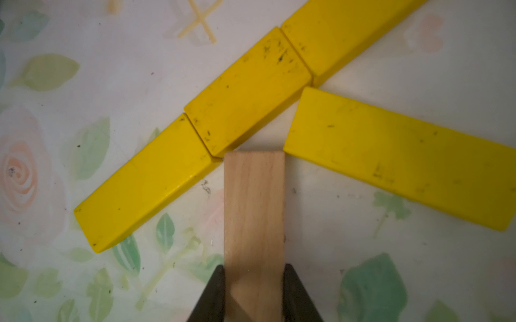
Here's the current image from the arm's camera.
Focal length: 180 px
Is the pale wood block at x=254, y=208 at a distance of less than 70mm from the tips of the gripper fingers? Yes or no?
Yes
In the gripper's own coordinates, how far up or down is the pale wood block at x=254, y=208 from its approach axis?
33mm up
